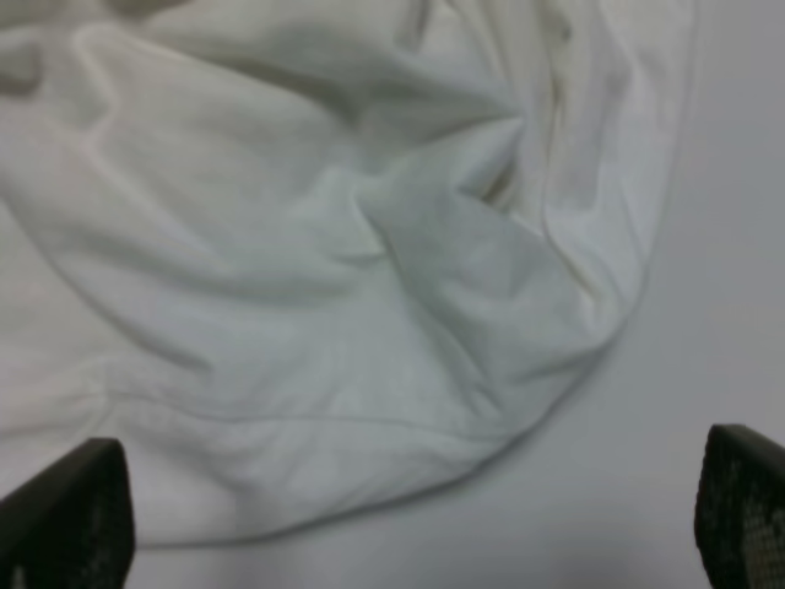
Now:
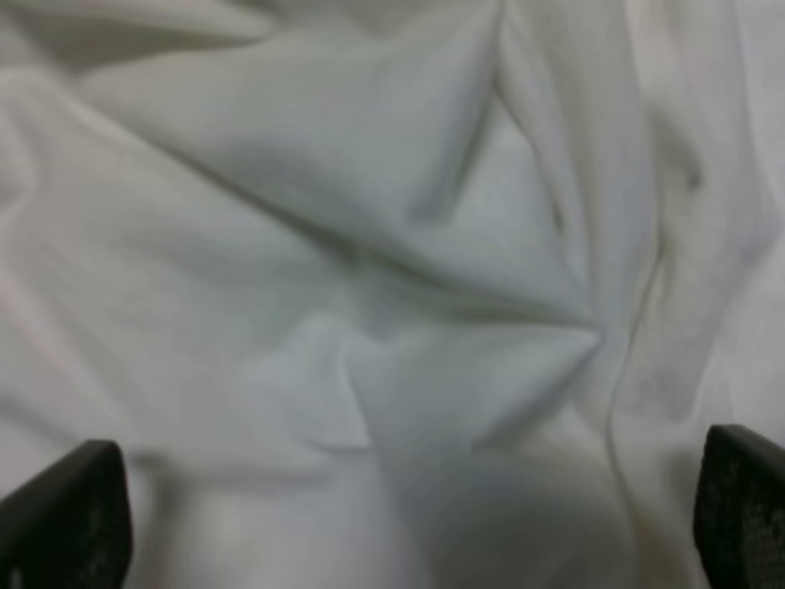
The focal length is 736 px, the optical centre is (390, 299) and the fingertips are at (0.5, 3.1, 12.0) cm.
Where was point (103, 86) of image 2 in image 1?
[162, 23]
